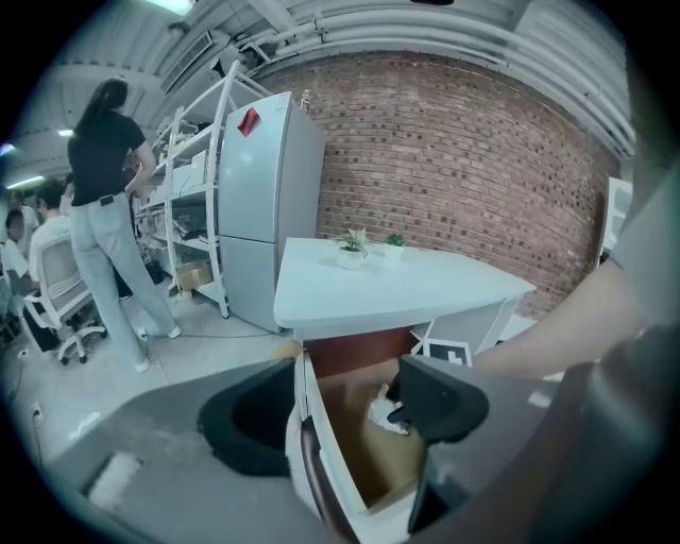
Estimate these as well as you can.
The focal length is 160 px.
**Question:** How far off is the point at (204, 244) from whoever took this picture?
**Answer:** 987 mm

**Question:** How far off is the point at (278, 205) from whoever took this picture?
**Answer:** 804 mm

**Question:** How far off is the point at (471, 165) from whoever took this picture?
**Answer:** 861 mm

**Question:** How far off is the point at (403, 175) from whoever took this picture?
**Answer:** 1050 mm

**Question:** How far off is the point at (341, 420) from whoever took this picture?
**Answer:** 261 mm

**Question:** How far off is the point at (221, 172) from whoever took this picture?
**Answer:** 792 mm

